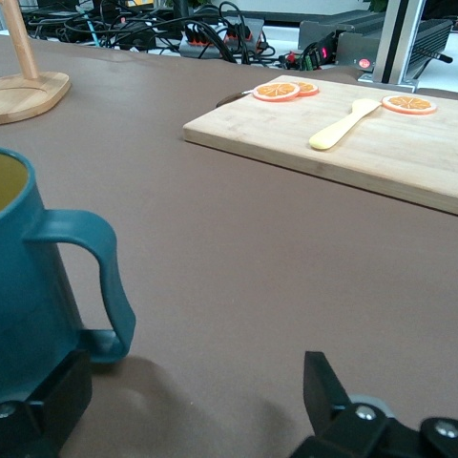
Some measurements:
Prompt: Is the handle @ x=80, y=228 on the gripper's right or left side?
Response: The handle @ x=80, y=228? left.

